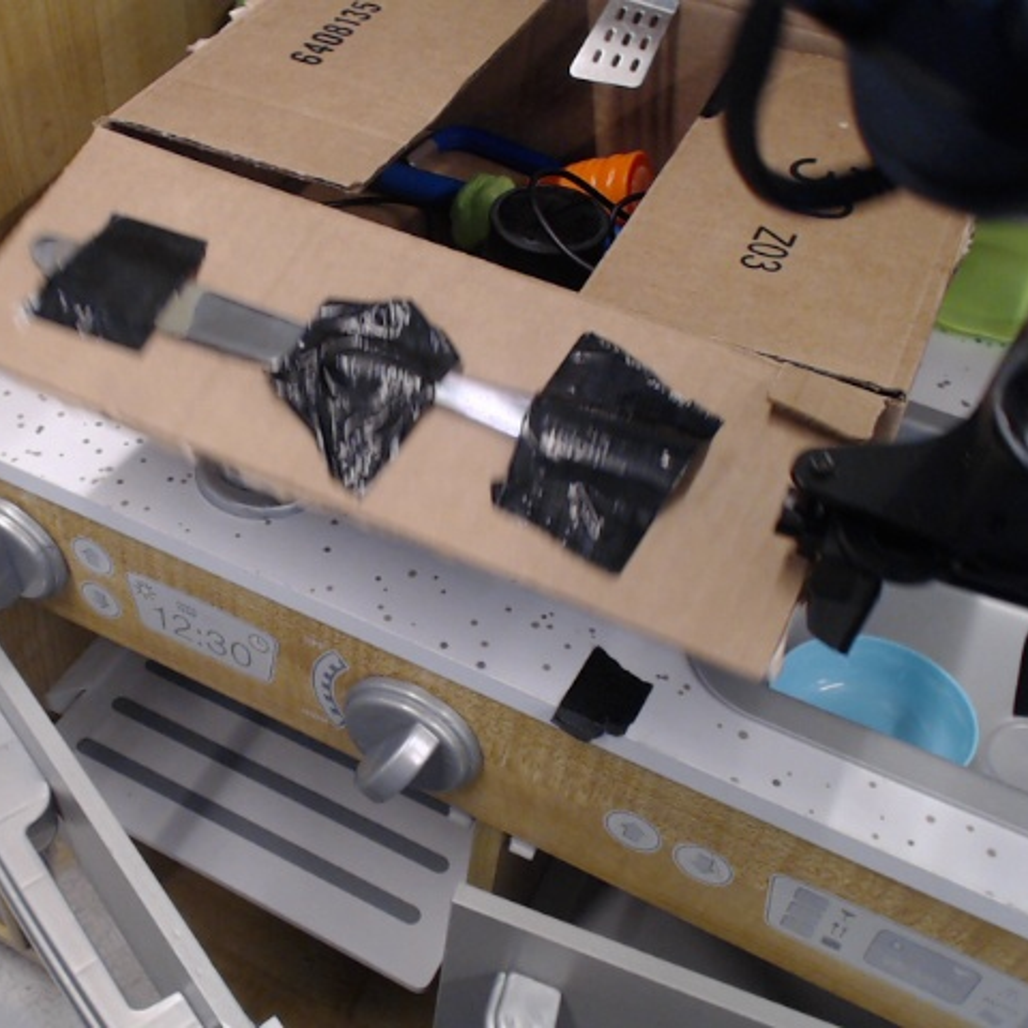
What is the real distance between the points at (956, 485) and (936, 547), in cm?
1.9
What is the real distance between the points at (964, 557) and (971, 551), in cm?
2.1
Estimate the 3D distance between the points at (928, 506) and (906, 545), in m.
0.02
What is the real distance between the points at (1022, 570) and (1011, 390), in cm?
5.1
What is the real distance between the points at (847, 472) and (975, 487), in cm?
3.0
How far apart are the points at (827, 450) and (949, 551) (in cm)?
4.0
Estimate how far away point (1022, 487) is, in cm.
27.9
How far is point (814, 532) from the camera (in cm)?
33.2
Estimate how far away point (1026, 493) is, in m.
0.28
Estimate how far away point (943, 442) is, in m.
0.32
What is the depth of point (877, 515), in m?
0.31
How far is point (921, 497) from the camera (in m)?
0.31
